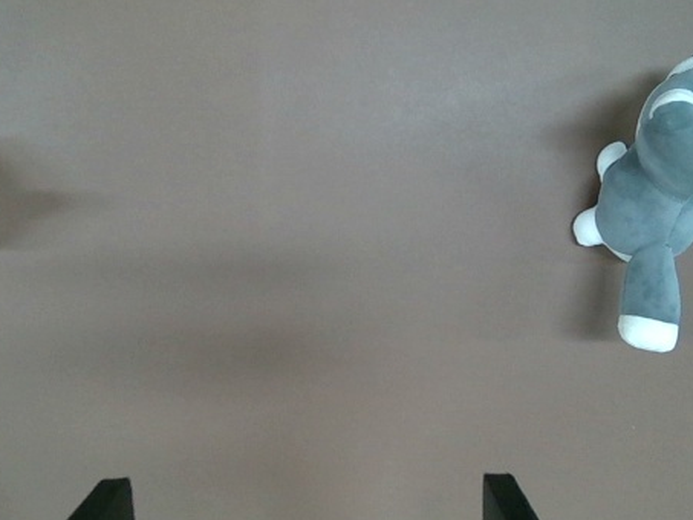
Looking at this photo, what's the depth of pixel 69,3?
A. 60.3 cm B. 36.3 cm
A
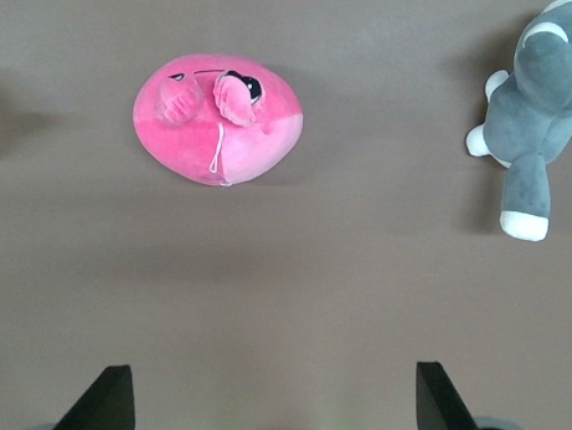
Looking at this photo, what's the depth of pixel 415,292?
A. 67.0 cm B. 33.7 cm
A
